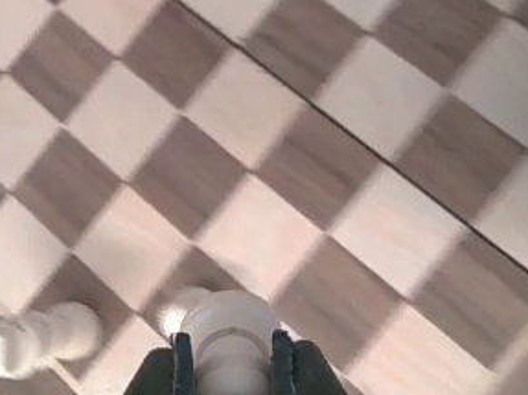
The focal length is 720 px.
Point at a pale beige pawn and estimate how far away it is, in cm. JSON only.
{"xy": [22, 342], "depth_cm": 19.0}
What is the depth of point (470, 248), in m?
0.21
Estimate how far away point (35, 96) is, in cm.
25.2
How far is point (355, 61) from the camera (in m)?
0.23
